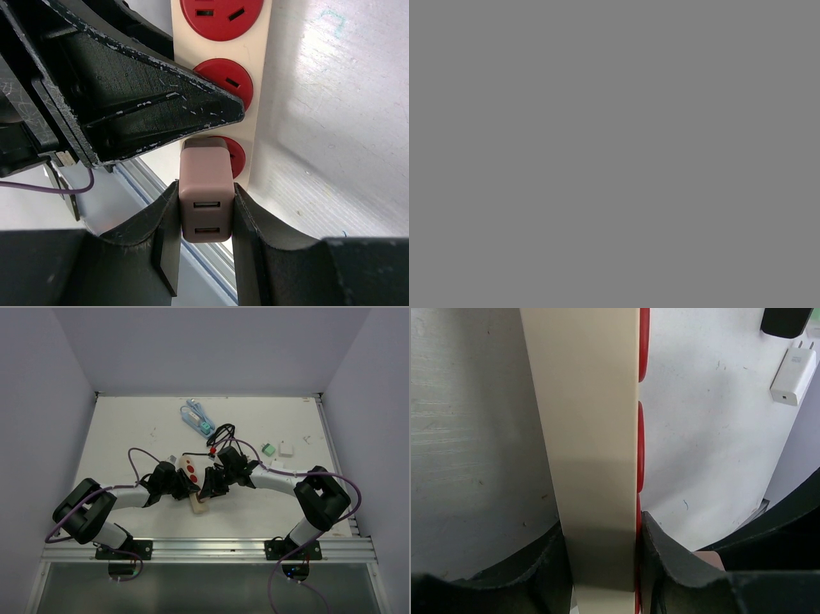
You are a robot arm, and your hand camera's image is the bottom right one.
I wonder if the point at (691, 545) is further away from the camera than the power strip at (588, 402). Yes.
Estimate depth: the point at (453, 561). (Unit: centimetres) 11 centimetres.
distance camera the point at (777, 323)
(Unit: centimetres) 24 centimetres.
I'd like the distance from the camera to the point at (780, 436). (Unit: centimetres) 49 centimetres.
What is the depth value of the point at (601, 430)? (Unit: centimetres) 8 centimetres.
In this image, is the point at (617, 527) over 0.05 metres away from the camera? Yes.
